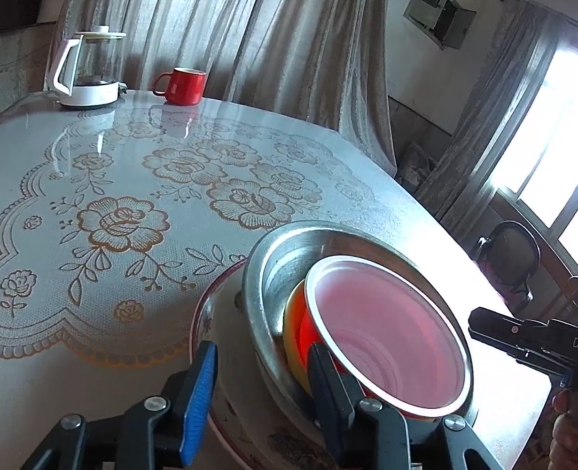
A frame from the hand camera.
Does the flowered plate at (282, 455) or the red bowl at (386, 335) sit farther from the camera?
The red bowl
distance camera the spot at pixel (73, 280)
6.7 inches
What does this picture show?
A stack of nested bowls, with a pink one inside a metal one, sits on a table with a floral-patterned cover, with black gripper fingers in front and a red mug and a kettle-like glass container farther back.
Give me the range from the camera to the red mug at (183, 84).
22.8 inches
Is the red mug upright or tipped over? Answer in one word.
Upright
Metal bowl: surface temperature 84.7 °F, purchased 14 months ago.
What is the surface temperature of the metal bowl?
84.7 °F
